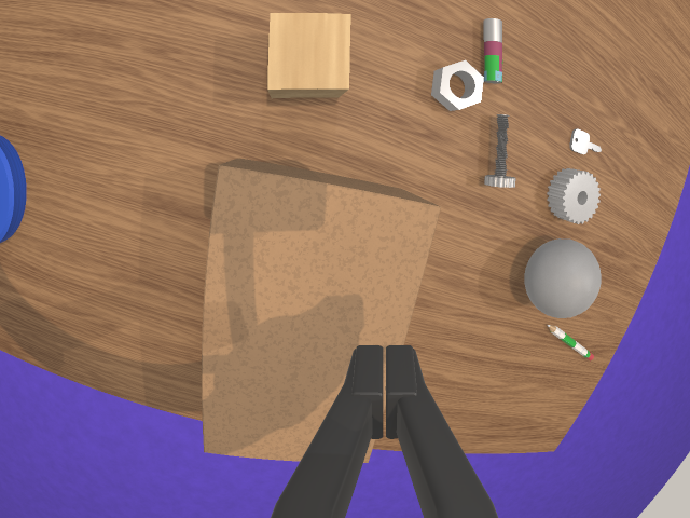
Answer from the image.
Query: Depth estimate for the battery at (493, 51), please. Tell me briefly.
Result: That's 0.232 metres.
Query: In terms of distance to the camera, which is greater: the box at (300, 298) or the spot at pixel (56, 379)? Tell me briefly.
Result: The farther one is the spot at pixel (56, 379).
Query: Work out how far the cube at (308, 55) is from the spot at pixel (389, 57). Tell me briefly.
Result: About 0.075 metres apart.
